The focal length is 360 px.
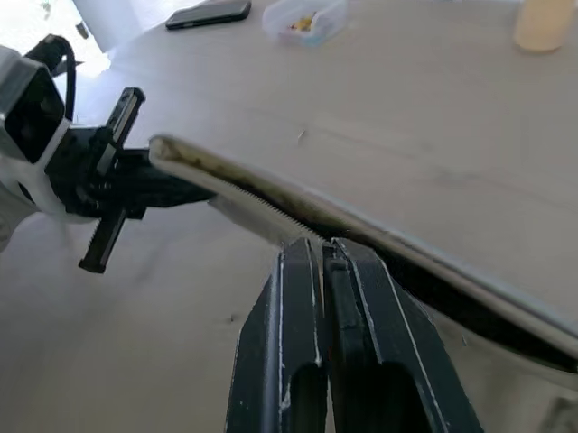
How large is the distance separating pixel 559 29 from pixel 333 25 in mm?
279

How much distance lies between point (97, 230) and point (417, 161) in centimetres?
26.7

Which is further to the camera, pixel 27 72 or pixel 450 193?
pixel 450 193

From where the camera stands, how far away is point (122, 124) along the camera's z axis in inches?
9.75

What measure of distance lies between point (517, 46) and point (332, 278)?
1.683 feet

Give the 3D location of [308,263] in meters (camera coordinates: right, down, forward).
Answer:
(0.005, 0.010, 0.075)

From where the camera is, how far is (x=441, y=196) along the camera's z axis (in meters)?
0.288

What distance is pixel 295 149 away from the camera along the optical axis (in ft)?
1.198

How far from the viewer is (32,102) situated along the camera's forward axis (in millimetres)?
194

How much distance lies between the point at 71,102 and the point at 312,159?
205 mm

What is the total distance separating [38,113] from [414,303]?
0.224 meters

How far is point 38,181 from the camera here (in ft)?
0.697

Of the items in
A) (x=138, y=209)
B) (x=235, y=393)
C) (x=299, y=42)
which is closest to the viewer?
(x=235, y=393)

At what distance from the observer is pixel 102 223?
0.238m

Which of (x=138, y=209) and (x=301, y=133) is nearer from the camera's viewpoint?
(x=138, y=209)

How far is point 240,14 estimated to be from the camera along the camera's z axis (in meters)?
0.648

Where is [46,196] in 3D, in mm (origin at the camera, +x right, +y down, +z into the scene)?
(-149, -13, 221)

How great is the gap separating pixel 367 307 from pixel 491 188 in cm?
27.2

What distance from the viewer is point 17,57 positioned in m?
0.189

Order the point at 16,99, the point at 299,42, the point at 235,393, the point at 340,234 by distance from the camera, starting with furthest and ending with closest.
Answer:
the point at 299,42 > the point at 16,99 > the point at 340,234 > the point at 235,393

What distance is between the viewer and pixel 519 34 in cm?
43.8

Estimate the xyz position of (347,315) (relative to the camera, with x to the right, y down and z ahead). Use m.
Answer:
(0.011, 0.018, 0.064)

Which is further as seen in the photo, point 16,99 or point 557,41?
point 557,41
